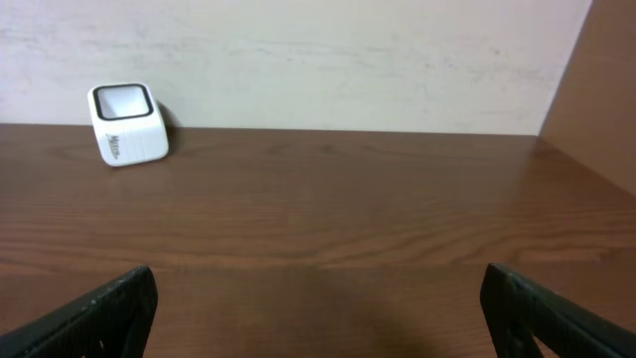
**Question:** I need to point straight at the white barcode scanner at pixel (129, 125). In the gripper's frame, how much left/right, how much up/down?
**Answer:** 25.9 cm to the left, 4.7 cm down

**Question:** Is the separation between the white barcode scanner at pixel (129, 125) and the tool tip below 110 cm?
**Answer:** Yes

